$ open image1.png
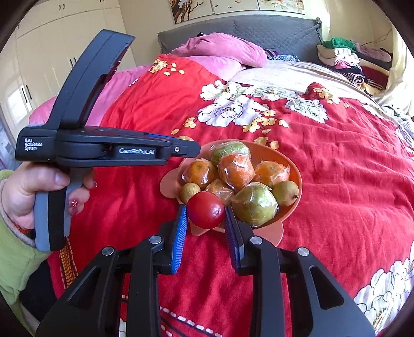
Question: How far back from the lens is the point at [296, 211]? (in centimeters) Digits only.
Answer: 14.1

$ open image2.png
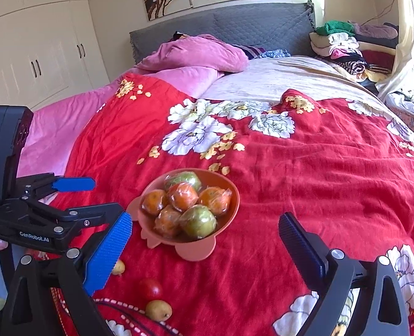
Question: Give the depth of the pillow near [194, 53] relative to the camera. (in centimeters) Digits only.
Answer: 82.8

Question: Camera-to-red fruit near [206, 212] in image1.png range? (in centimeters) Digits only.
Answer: 11.3

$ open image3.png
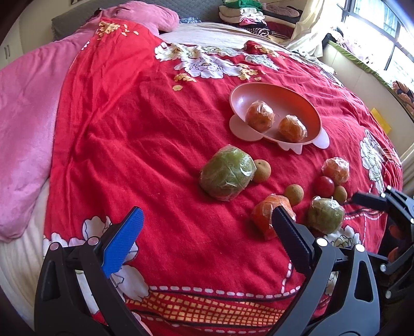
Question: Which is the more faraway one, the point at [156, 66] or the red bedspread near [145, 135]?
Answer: point at [156, 66]

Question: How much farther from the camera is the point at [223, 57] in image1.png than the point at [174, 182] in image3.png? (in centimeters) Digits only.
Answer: 49.6

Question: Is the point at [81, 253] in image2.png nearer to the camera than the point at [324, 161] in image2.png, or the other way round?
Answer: point at [81, 253] in image2.png

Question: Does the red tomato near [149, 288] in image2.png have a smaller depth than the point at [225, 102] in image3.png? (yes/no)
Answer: Yes.

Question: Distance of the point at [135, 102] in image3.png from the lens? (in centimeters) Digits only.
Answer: 22.4

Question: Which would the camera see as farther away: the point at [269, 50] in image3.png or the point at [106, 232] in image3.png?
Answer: point at [269, 50] in image3.png

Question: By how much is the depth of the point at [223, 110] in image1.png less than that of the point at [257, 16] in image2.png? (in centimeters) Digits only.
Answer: 109.9

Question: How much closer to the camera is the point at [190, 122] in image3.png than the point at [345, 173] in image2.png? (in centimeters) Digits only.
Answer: 4.0

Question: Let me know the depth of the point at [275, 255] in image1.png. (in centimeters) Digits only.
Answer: 6.1

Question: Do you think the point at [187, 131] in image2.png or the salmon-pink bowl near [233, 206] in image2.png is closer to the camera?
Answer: salmon-pink bowl near [233, 206] in image2.png

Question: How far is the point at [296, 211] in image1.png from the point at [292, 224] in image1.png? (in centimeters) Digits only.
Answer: 1.7

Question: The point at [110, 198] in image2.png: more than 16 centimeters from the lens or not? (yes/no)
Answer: Yes.

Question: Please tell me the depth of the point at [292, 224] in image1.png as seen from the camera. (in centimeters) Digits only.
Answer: 13.0

